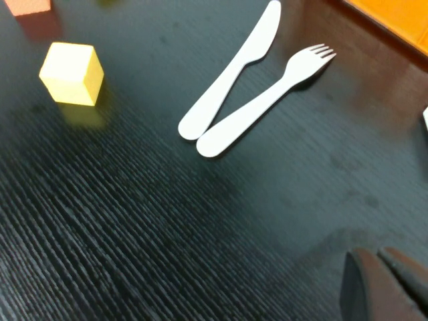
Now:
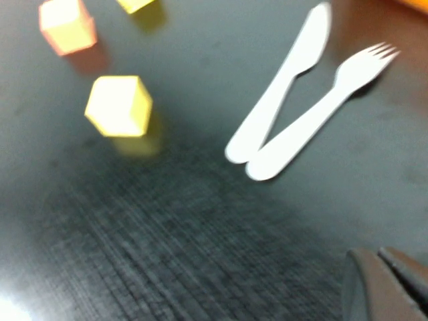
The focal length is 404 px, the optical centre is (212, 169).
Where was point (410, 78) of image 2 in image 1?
[346, 77]
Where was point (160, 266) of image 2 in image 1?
[101, 232]
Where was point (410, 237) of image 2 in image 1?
[334, 216]
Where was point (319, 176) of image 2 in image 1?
[259, 158]
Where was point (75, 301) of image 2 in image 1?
[10, 264]
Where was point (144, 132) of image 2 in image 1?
[95, 103]
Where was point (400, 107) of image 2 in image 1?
[335, 102]
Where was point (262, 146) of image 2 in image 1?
[209, 126]
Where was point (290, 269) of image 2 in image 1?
[226, 240]
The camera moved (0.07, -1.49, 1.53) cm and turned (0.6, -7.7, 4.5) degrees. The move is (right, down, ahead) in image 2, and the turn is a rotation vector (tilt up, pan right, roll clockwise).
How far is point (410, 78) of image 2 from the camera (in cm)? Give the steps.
Same point in image 1: (346, 77)
Lens distortion: small
Without the rotation = (346, 77) rotated by (-0.6, 7.7, -4.5) degrees = (401, 64)
Shift in y = 64 − 78 = -14 px
Pixels from centre = 64 − 169 = -105 px
Depth = (focal length × move down − pixels from centre × move ahead) ÷ shift = (404 × (-1.49) − (-105) × 1.53) ÷ (-14) = (-601.96 − (-160.65)) ÷ (-14) = -441.31 ÷ (-14) = 31.5 cm
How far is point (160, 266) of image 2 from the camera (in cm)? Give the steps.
Same point in image 1: (101, 232)
Lens distortion: small
Without the rotation = (101, 232) rotated by (-0.6, 7.7, -4.5) degrees = (163, 241)
Shift in y = 241 − 266 = -25 px
Pixels from centre = 241 − 169 = 72 px
Depth = (focal length × move down − pixels from centre × move ahead) ÷ shift = (404 × (-1.49) − 72 × 1.53) ÷ (-25) = (-601.96 − 110.16) ÷ (-25) = -712.12 ÷ (-25) = 28.5 cm
